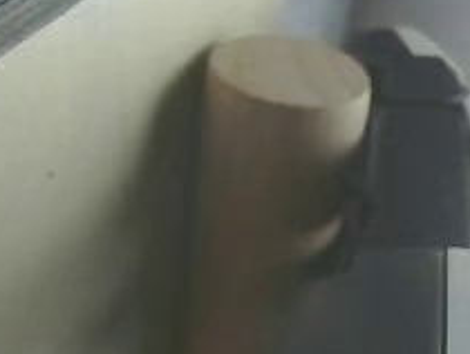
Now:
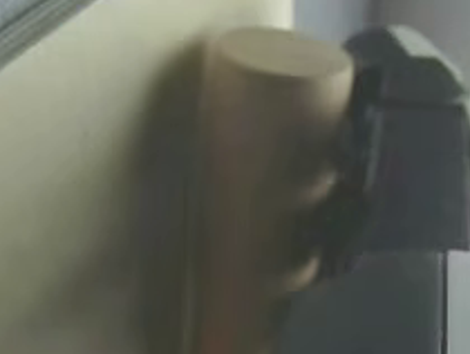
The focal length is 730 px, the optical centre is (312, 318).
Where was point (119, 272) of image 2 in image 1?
[84, 329]
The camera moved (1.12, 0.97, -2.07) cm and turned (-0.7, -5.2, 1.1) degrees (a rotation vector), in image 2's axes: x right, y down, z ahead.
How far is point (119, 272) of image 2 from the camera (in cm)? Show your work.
Same point in image 1: (84, 329)
Lens distortion: small
Without the rotation = (84, 329) rotated by (0.7, 5.2, -1.1) degrees = (155, 324)
Shift in y = 324 − 272 = 52 px
Pixels from centre = 324 − 318 = 6 px
Depth = (focal length × move down − pixels from centre × move ahead) ÷ shift = (730 × 0.97 − 6 × (-2.07)) ÷ 52 = (708.1 − (-12.42)) ÷ 52 = 720.52 ÷ 52 = 13.9 cm
